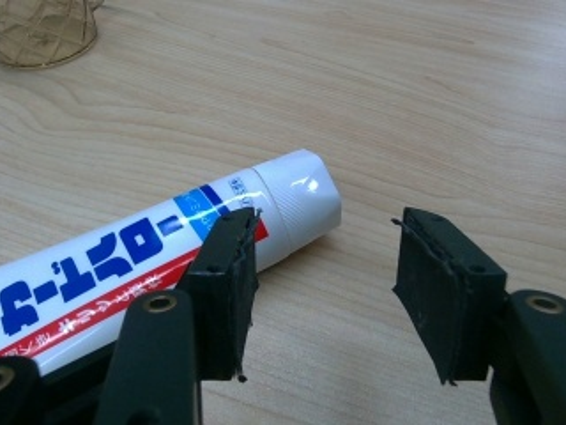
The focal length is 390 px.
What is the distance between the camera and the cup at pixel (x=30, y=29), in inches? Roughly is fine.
~9 in.
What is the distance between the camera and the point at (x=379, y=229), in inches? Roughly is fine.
~7 in.
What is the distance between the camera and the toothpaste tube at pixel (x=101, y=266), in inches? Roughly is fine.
~5 in.
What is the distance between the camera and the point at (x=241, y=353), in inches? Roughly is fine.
~3 in.
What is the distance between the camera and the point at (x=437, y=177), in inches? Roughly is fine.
~8 in.
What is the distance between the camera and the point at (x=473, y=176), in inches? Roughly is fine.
~8 in.
